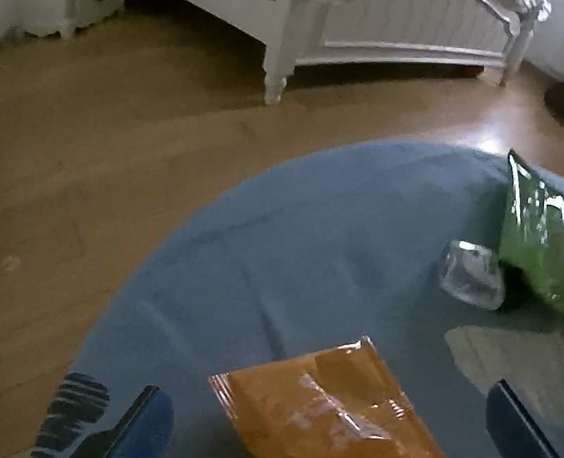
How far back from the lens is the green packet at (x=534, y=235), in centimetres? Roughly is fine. roughly 22 centimetres
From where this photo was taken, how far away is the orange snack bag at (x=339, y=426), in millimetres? roughly 117 millimetres
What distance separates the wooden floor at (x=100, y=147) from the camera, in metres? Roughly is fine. roughly 1.16 metres
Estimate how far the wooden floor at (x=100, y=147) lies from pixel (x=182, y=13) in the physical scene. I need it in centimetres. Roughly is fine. roughly 130 centimetres
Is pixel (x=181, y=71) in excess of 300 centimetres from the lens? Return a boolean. false
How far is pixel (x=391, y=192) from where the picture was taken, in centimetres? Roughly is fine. roughly 23 centimetres
